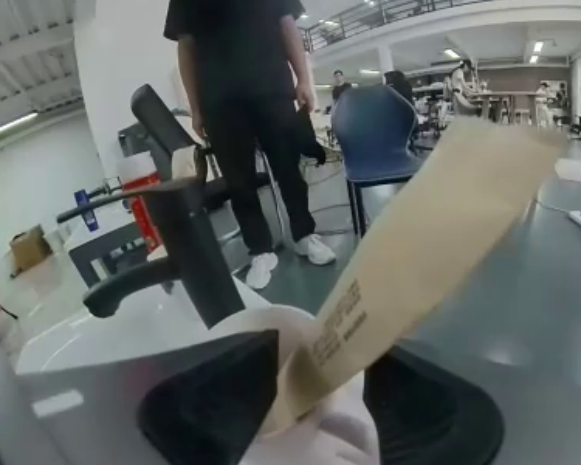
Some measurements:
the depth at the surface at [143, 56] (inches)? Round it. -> 92 inches
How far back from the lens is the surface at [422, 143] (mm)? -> 3032 millimetres
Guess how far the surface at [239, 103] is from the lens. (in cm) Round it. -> 83 centimetres
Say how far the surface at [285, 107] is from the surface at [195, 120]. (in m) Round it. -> 0.38 metres
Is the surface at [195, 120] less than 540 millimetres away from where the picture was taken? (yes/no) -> no
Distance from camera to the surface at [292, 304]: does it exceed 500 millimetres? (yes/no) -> yes
